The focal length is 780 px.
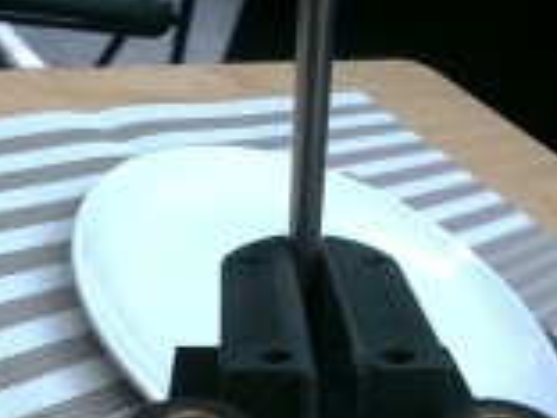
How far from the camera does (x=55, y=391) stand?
0.755 ft

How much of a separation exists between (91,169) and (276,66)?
216mm

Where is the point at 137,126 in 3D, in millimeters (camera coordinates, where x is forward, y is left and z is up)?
(385, 70, 40)

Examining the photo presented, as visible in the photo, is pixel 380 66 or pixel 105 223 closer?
pixel 105 223

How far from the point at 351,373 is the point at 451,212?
37.2cm

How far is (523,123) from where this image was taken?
55.31 inches

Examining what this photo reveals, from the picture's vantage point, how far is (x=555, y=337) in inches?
14.44

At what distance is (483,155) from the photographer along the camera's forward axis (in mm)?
533

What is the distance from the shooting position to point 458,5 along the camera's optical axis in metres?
1.459

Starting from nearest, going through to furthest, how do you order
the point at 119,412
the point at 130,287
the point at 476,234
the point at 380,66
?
the point at 119,412
the point at 130,287
the point at 476,234
the point at 380,66

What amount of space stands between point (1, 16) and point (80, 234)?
0.722 metres

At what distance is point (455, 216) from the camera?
1.446ft

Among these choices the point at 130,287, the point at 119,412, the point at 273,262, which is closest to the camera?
the point at 273,262

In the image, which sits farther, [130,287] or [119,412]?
[130,287]

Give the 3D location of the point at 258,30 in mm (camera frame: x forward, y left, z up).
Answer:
(1450, 39, 324)

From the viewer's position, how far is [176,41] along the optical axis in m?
1.095

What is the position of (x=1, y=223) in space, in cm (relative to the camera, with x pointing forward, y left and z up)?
(28.5, 10.4, -0.5)

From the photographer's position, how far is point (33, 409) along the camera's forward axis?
0.727 feet

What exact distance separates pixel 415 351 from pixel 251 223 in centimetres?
26.3

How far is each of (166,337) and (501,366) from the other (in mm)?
142

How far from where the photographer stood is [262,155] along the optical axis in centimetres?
36.7

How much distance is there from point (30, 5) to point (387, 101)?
1.777 feet

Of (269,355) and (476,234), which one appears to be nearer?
(269,355)
